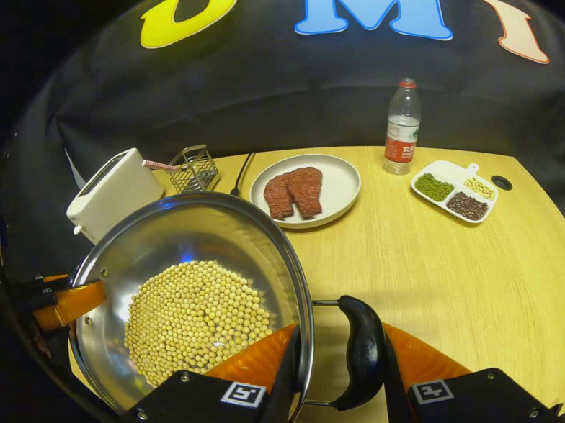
Pixel (425,175) sits 39.3 cm from the camera.
The segment joining pixel (282,306) and pixel (307,145) has a length of 49.3 cm.
Comparing how far pixel (168,186) and pixel (187,320) are from the camera, the nearer is pixel (187,320).
A string stretched from pixel (168,186) to pixel (175,201) would measure 38.1 cm.
